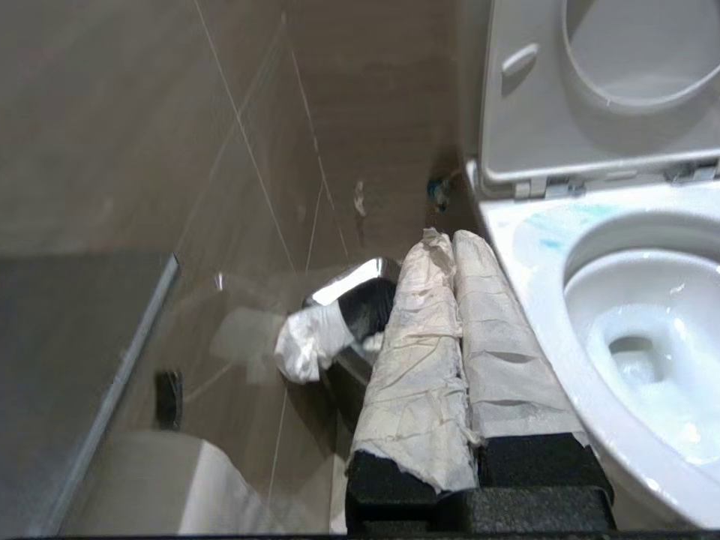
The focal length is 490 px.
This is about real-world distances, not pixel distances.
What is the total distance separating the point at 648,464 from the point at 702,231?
1.200 feet

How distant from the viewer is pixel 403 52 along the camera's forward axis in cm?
88.1

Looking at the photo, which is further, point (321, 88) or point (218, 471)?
point (321, 88)

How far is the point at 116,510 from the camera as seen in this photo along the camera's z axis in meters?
0.23

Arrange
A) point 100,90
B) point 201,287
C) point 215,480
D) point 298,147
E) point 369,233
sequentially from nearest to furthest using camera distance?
1. point 215,480
2. point 100,90
3. point 201,287
4. point 298,147
5. point 369,233

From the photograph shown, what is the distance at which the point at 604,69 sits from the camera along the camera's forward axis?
0.56 metres

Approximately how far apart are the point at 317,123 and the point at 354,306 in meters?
0.40

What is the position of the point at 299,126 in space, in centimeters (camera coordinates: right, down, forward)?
(-10.6, -25.8, 89.0)

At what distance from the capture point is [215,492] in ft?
0.84

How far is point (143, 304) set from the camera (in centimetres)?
19.3

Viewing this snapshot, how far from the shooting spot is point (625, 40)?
1.780 ft

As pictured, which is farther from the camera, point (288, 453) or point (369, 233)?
point (369, 233)

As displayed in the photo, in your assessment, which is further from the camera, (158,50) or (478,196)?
(478,196)

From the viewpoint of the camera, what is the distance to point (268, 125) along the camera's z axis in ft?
2.32

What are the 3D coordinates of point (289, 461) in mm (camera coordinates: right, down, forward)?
(-94, 259, 661)

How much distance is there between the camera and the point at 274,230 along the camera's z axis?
2.290ft

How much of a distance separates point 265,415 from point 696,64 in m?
0.67

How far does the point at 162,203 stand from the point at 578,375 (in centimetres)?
41.0

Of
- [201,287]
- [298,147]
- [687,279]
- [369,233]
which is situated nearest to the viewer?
[201,287]

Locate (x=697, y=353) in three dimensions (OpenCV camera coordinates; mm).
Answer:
(457, 113, 615)

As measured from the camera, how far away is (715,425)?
54.2cm

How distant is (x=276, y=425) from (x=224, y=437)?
0.15m

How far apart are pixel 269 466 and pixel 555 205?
0.50m
